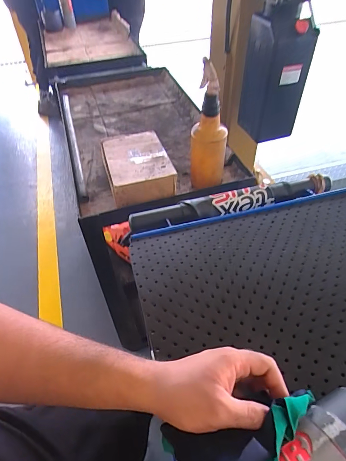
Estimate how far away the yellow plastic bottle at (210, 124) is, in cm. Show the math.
Opposite edges: (209, 59), (194, 189)
True size ≈ 31.7 cm
Size in pixels = √((209 - 194)² + (189 - 59)²) = 131 px
Focal length ≈ 320 px
Depth = focal length × true size / size in pixels = 320 × 31.7 / 131 = 77.4 cm
